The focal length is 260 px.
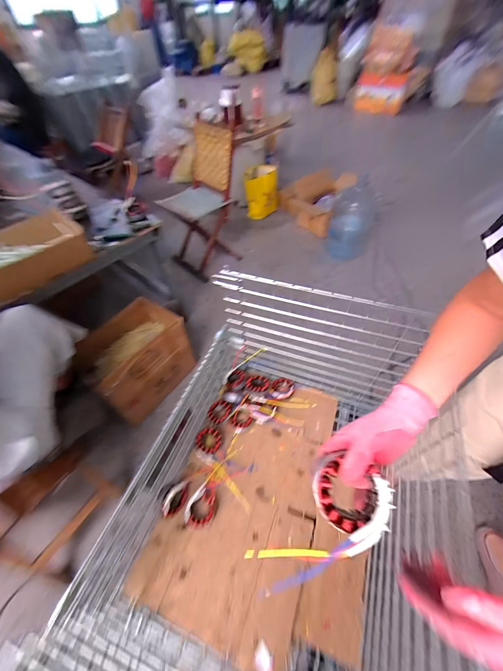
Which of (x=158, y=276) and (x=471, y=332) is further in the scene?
(x=158, y=276)

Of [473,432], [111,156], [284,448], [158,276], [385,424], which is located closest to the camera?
[385,424]

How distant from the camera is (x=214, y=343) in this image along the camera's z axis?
34.72 inches

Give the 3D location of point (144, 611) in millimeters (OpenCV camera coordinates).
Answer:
(-272, 703, 671)

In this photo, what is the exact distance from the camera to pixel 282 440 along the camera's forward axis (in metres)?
0.91

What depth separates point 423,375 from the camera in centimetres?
35.0

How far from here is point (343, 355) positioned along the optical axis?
0.81 meters

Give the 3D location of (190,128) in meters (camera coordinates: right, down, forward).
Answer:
(-0.519, -1.758, 2.246)

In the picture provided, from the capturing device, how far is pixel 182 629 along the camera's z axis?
646mm

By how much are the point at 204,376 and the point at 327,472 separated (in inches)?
24.41

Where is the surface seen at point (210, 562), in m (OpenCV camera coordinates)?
(-0.114, 0.627, 0.729)

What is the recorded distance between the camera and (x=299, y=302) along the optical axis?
2.326 ft

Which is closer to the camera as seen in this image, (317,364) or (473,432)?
(473,432)

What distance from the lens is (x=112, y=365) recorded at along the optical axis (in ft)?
3.50

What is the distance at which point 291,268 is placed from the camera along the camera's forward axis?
70.80 inches

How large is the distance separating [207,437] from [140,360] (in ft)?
1.21

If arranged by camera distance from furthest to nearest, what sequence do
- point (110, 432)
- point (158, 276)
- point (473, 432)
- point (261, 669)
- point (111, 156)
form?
point (111, 156), point (158, 276), point (110, 432), point (261, 669), point (473, 432)

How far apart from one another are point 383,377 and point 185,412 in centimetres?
62.2

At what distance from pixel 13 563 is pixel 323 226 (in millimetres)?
2022

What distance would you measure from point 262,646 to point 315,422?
58.6 cm

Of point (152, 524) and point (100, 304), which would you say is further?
point (100, 304)

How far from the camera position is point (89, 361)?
1.04m

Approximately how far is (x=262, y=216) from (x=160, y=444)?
189.0cm
